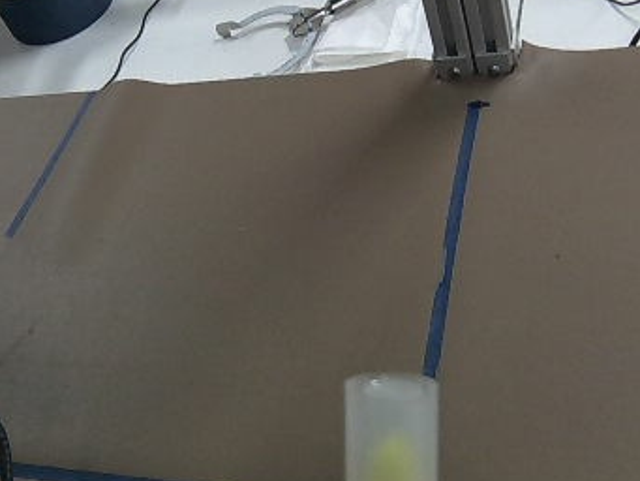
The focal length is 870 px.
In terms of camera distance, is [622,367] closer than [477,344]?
Yes

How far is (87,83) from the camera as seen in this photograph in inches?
42.97

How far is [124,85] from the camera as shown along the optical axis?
868 mm

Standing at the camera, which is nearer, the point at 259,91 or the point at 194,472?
the point at 194,472

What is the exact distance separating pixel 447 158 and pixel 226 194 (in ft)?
0.607

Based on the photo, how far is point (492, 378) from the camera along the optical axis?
0.539 meters

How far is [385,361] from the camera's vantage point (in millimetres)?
568

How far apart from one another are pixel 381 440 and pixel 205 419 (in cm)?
44.5

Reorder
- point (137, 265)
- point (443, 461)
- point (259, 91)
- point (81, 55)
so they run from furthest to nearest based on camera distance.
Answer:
point (81, 55), point (259, 91), point (137, 265), point (443, 461)

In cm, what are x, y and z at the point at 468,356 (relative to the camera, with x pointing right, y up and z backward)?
(9.3, -7.3, -55.4)

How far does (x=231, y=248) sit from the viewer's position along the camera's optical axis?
2.217 ft

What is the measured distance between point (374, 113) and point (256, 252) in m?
0.163

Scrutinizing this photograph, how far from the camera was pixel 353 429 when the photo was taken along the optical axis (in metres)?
0.158

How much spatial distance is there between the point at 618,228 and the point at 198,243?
0.316 m

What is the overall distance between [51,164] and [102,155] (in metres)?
0.054

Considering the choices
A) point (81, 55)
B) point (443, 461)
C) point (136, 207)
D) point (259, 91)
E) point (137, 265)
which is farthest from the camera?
point (81, 55)

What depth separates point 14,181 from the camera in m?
0.817

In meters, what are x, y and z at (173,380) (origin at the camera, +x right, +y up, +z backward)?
(-0.102, -0.097, -0.609)

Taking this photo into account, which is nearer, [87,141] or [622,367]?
[622,367]

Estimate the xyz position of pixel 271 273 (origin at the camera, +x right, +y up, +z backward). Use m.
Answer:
(-0.036, -0.024, -0.647)

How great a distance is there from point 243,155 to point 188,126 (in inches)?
3.10

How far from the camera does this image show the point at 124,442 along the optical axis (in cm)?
58.7

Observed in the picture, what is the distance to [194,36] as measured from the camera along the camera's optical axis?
3.584 ft
